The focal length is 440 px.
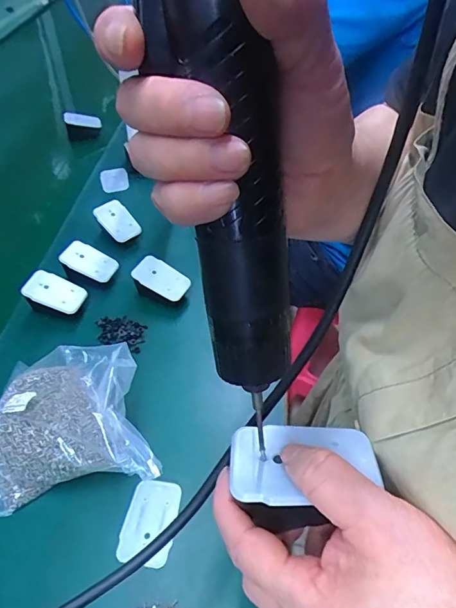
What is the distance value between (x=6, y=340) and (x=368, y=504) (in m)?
0.483

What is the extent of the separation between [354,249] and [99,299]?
401 millimetres

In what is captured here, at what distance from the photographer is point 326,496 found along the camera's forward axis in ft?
0.596

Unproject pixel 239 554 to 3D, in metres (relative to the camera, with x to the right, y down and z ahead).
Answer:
(0.005, 0.107, 0.189)

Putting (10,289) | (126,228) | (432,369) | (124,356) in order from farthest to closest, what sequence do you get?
(10,289)
(126,228)
(124,356)
(432,369)

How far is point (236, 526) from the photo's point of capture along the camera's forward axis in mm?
198

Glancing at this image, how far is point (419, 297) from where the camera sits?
0.702 feet

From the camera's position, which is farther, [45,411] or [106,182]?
[106,182]

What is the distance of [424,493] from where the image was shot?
0.598ft

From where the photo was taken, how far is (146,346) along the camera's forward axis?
1.740ft

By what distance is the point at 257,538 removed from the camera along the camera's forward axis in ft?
0.628

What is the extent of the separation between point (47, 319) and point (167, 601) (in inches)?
13.86

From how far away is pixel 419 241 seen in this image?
0.681ft

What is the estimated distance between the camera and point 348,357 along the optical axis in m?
0.256

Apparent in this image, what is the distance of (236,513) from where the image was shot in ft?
0.664

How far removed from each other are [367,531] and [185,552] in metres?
0.256

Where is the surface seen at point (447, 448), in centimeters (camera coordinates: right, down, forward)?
(9.0, 6.0, 18.2)

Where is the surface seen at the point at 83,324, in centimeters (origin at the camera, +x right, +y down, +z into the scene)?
(-18.0, 2.5, 54.8)

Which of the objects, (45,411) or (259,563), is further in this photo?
(45,411)

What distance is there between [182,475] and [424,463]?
11.30 inches

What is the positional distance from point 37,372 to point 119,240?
270 millimetres

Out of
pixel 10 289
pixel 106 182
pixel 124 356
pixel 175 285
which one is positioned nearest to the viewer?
pixel 124 356
